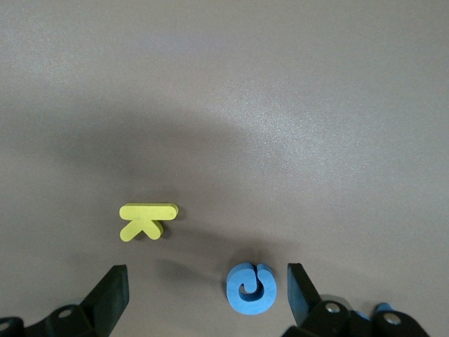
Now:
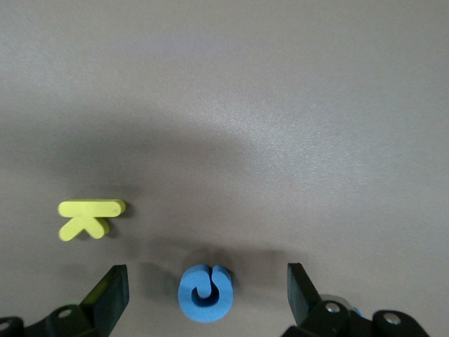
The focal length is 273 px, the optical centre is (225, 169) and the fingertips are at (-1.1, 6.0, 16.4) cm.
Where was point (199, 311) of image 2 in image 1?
[246, 304]
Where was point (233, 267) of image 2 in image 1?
[275, 265]
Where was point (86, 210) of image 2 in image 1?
[144, 214]
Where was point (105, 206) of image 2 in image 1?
[162, 210]
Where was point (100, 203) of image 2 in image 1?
[157, 208]
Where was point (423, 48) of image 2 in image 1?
out of view
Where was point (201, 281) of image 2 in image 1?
[248, 278]
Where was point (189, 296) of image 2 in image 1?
[237, 291]
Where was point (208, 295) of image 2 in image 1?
[254, 290]
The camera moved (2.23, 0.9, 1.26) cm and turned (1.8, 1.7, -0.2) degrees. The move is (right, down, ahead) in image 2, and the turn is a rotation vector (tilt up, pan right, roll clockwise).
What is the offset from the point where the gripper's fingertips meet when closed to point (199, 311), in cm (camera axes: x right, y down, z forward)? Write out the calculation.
In image 1: (246, 304)
Lens distortion: small
Without the rotation = (246, 304) rotated by (-1.8, -1.7, 0.2) degrees = (238, 315)
Disparity in x = 238 - 199 = 39 px
Pixels from centre = 238 - 225 = 13 px
Depth = (focal length * move right - pixels from centre * move ahead) / disparity = (273 * 2.23 - 13 * 1.26) / 39 = (608.79 - 16.38) / 39 = 592.41 / 39 = 15.2 cm
Right of the camera = (x - centre x) * depth / focal length = (199 - 225) * 15.2 / 273 = -1.4 cm
Down from the camera = (y - centre y) * depth / focal length = (311 - 169) * 15.2 / 273 = 7.9 cm
Offset = (right, down, depth) - fingertips = (-1.4, 7.9, 15.2) - (-1.1, 6.0, 16.4) = (-0.3, 1.9, -1.2) cm
Would closing now pinch that exact spot? no
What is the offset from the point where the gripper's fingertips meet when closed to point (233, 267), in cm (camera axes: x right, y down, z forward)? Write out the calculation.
In image 1: (275, 265)
Lens distortion: small
Without the rotation = (275, 265) rotated by (-1.8, -1.7, 0.2) degrees = (267, 274)
Disparity in x = 267 - 233 = 34 px
Pixels from centre = 267 - 225 = 42 px
Depth = (focal length * move right - pixels from centre * move ahead) / disparity = (273 * 2.23 - 42 * 1.26) / 34 = (608.79 - 52.92) / 34 = 555.87 / 34 = 16.3 cm
Right of the camera = (x - centre x) * depth / focal length = (233 - 225) * 16.3 / 273 = 0.5 cm
Down from the camera = (y - centre y) * depth / focal length = (267 - 169) * 16.3 / 273 = 5.9 cm
Offset = (right, down, depth) - fingertips = (0.5, 5.9, 16.3) - (-1.1, 6.0, 16.4) = (1.6, -0.1, -0.1) cm
Would closing now pinch that exact spot? yes
